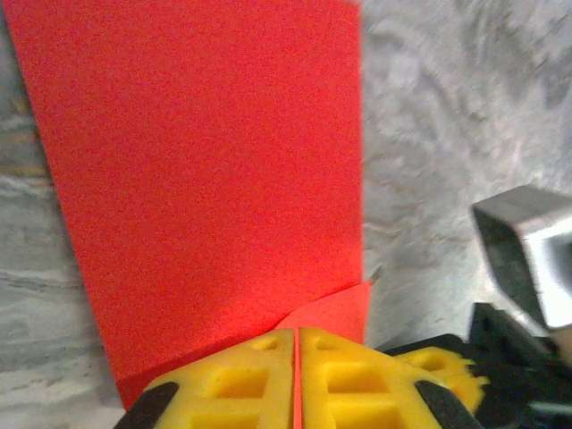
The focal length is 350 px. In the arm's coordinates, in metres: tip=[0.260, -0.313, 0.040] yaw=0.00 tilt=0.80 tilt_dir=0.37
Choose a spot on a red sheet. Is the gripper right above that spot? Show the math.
Red sheet: pixel (199, 121)
Spot straight below the gripper: (243, 317)
Gap right in the image ≈ -0.013 m
Gap up in the image ≈ 0.059 m
Image right, in the arm's axes = (cos(yaw), sin(yaw)) = (cos(0.00), sin(0.00)) = (1.000, 0.000)
Image up, in the arm's axes = (-sin(yaw), cos(yaw)) = (0.000, 1.000)
Move = gap right × image right + gap up × image up = -0.013 × (1.000, 0.000) + 0.059 × (0.000, 1.000) = (-0.013, 0.059) m
Target = tip + move = (0.260, -0.313) + (-0.013, 0.059) = (0.247, -0.254) m
Length of the move = √((-0.013)² + 0.059²) = 0.060 m
Lined up (within 0.02 m)? 0.060 ≥ 0.02, so no
